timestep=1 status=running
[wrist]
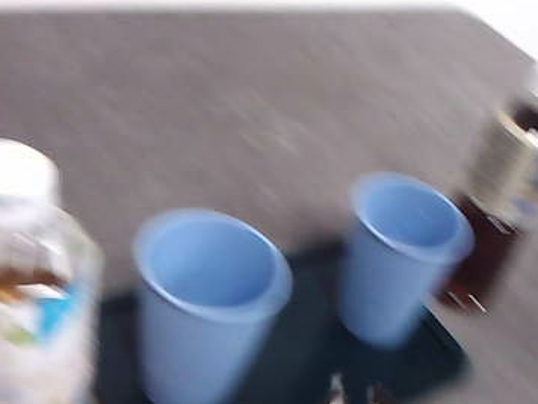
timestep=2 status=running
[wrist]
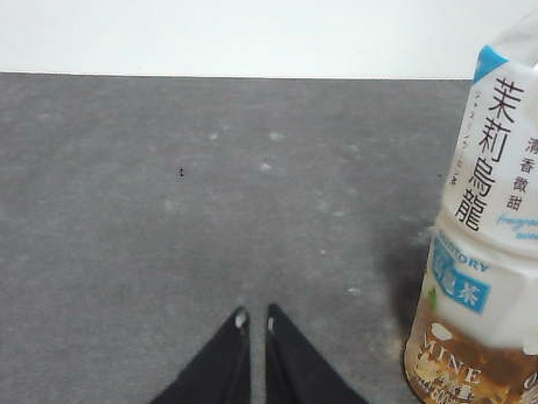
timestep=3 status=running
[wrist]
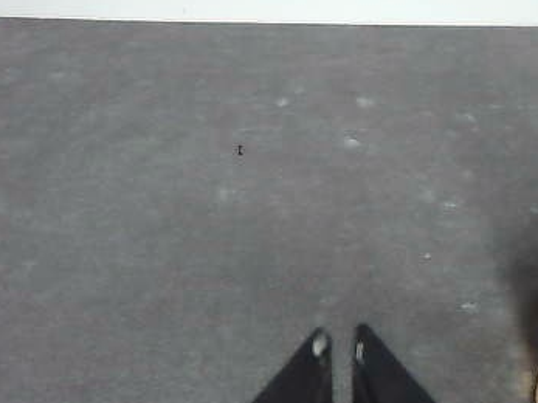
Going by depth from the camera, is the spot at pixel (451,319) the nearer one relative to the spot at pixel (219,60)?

Yes.

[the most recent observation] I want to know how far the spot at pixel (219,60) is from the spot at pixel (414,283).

338 mm.

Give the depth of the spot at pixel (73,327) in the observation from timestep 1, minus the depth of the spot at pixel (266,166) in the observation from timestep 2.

-181 mm.

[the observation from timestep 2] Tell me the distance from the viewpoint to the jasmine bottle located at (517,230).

201 mm.

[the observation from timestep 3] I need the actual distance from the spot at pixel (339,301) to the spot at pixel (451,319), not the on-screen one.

54 mm.

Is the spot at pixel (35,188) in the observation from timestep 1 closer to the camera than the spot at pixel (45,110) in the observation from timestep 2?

Yes.

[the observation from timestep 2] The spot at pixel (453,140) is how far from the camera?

555 mm.

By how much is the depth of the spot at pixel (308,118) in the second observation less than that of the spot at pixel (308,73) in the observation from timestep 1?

251 mm.

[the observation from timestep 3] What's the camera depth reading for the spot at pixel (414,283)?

350 mm.

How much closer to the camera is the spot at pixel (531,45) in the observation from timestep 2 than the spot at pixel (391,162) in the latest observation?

270 mm.

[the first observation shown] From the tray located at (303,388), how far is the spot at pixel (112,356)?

128 mm.

